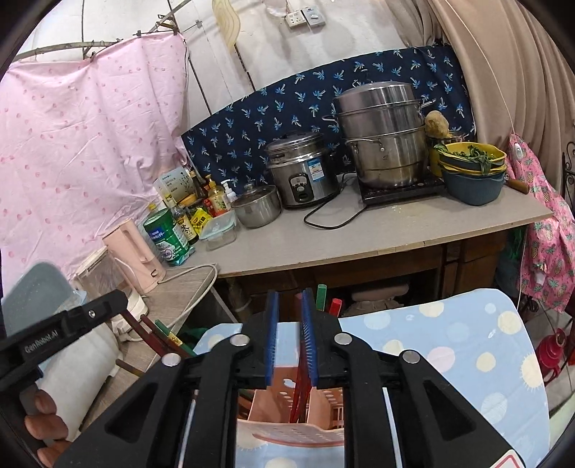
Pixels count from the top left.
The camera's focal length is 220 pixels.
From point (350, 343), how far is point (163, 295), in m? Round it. ~0.67 m.
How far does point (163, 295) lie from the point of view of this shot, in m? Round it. ~0.59 m.
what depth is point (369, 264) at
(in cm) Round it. ~65 cm.
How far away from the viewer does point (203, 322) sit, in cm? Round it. ~70 cm.
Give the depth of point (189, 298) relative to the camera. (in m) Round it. ~0.53 m.
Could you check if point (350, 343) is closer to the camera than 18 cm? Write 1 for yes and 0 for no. 1
